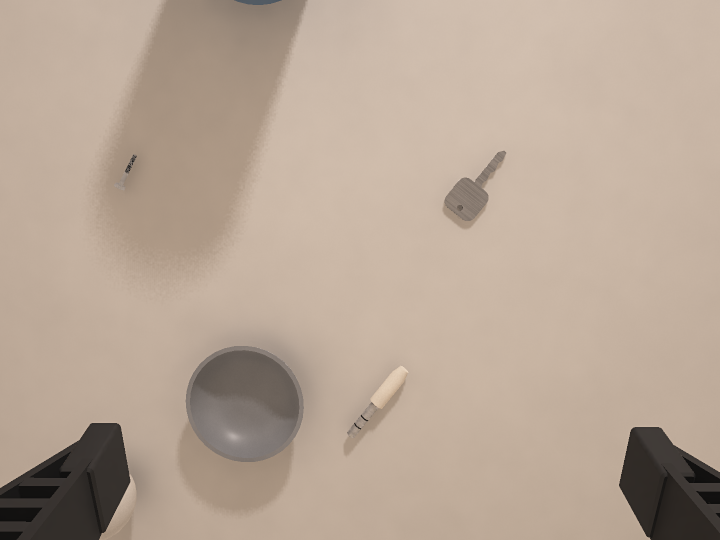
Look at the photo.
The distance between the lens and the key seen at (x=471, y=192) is 39.7 centimeters.
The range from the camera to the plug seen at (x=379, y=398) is 41.0 centimeters.
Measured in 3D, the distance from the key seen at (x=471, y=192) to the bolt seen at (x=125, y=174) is 23.5 centimeters.
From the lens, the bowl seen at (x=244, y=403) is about 42.4 centimeters away.
